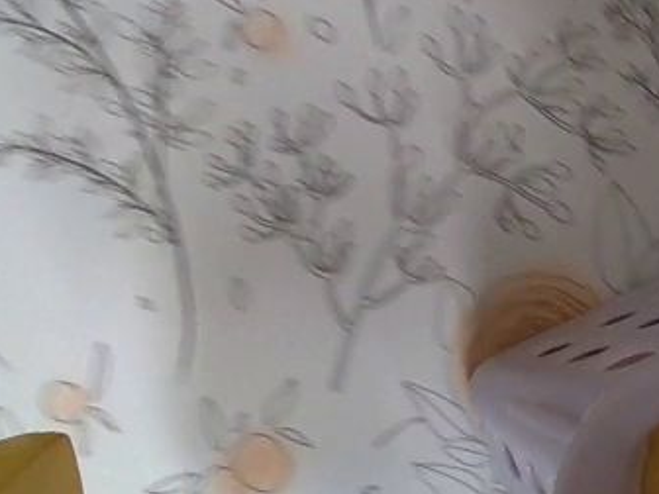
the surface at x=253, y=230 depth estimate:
6.6 inches
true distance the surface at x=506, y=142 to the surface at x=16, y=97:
4.3 inches
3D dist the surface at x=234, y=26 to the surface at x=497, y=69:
2.4 inches
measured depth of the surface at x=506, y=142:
6.8 inches
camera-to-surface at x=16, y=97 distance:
6.4 inches
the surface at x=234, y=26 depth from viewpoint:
6.6 inches
